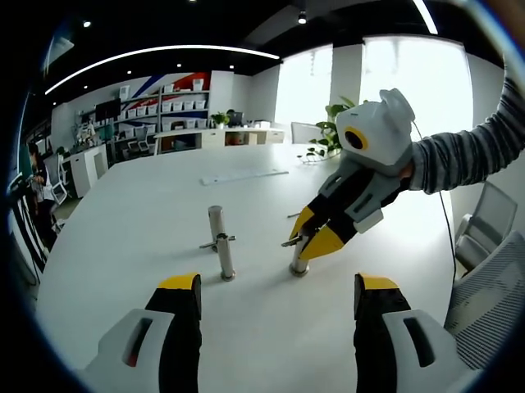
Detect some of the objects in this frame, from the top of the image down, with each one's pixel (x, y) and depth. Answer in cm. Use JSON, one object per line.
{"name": "white storage bin", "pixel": [198, 84], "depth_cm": 387.4}
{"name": "white storage bin", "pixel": [198, 104], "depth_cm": 409.1}
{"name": "white storage bin", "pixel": [188, 105], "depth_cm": 391.7}
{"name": "white storage bin", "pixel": [166, 106], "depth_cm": 357.4}
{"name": "white storage bin", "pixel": [177, 106], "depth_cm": 374.4}
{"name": "white storage bin", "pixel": [152, 109], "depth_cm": 341.8}
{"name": "green potted plant", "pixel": [221, 119], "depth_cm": 292.2}
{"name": "white storage bin", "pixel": [189, 124], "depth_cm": 413.9}
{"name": "white storage bin", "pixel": [201, 124], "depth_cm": 431.6}
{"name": "white storage bin", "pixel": [151, 128], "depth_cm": 353.1}
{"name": "gray mesh chair", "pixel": [301, 133], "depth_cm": 167.5}
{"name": "green potted plant", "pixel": [328, 146], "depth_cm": 75.8}
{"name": "metal cylinder", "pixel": [299, 268], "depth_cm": 20.5}
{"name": "metal cylinder", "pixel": [228, 273], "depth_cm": 18.7}

